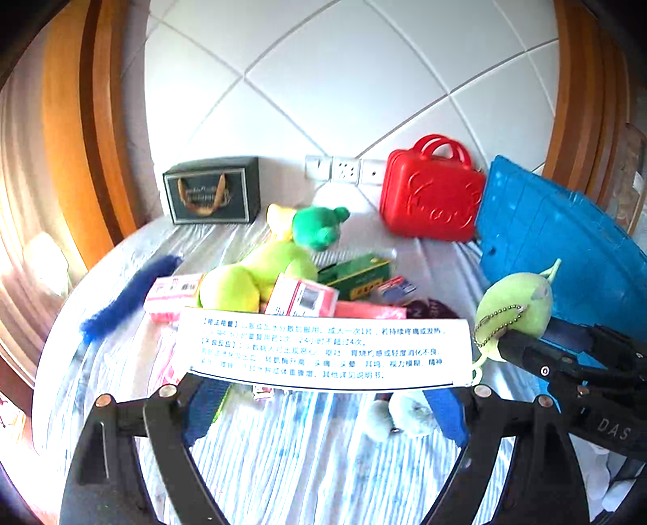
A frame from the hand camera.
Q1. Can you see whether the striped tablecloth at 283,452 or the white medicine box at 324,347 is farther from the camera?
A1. From the camera's viewpoint, the farther of the striped tablecloth at 283,452 and the white medicine box at 324,347 is the striped tablecloth.

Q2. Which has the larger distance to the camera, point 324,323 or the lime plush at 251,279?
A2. As for point 324,323 and the lime plush at 251,279, the farther away is the lime plush at 251,279.

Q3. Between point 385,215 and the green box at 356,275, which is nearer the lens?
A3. Of the two, the green box at 356,275 and point 385,215, the one nearest the camera is the green box at 356,275.

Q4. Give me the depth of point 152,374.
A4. Seen from the camera, point 152,374 lies at a depth of 12.3 inches.

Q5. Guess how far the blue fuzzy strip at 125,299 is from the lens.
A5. The estimated depth of the blue fuzzy strip at 125,299 from the camera is 16.2 inches.

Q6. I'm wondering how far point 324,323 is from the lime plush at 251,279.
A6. The lime plush at 251,279 and point 324,323 are 12.5 inches apart.

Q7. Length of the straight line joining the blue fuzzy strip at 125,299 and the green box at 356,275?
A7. From the blue fuzzy strip at 125,299 to the green box at 356,275 it is 19.3 inches.

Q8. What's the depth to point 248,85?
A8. In this image, the depth of point 248,85 is roughly 20.7 inches.

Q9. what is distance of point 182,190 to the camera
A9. The depth of point 182,190 is 23.6 inches.

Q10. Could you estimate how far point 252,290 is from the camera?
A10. From where the picture was taken, point 252,290 is about 14.4 inches away.

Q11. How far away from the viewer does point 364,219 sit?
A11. The estimated depth of point 364,219 from the camera is 29.3 inches.

